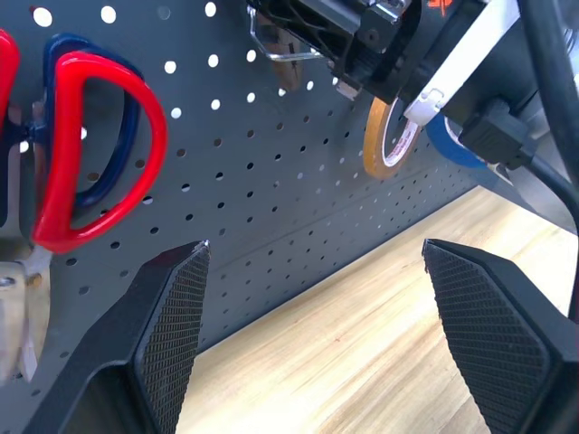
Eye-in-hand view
Distance from pixel (87, 233) to pixel (19, 278)?
Options: 192 millimetres | 111 millimetres | 37 millimetres | 64 millimetres
37 millimetres
How far does pixel (342, 393) lie from the point of view of this shot?
Options: 220 millimetres | 157 millimetres | 309 millimetres | 433 millimetres
309 millimetres
Distance of pixel (342, 393) relative to pixel (506, 281)?
Options: 185 millimetres | 273 millimetres
273 millimetres
